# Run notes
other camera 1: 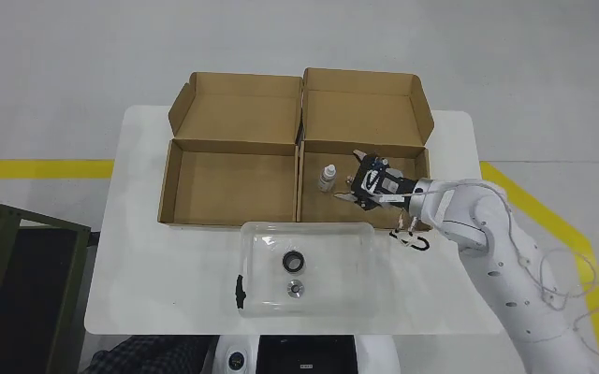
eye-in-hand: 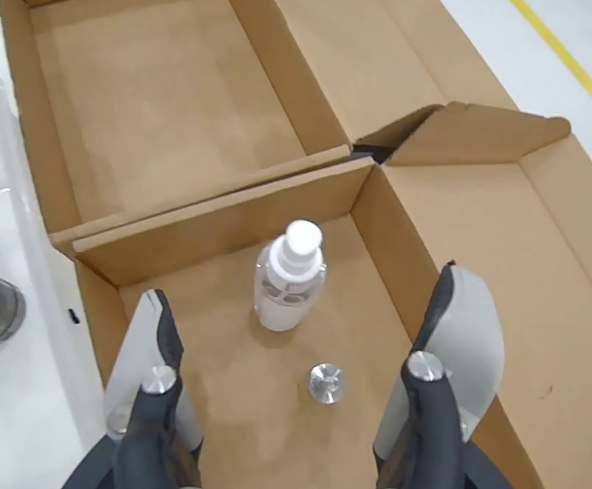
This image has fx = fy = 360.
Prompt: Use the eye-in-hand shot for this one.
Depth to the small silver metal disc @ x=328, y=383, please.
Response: 25.6 centimeters, roughly.

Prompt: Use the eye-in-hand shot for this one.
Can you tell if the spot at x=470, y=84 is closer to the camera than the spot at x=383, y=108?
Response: Nope

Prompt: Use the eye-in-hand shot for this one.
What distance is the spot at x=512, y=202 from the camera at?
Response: 32.9 centimeters from the camera.

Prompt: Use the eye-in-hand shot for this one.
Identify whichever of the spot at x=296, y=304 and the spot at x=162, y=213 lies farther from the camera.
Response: Looks like the spot at x=162, y=213.

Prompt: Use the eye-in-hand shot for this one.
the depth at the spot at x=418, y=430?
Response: Close to 7.0 centimeters.

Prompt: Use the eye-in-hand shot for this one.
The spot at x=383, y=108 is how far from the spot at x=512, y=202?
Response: Roughly 15.1 centimeters in a straight line.

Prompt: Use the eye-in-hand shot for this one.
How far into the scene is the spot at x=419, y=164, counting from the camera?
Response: Around 28.6 centimeters.

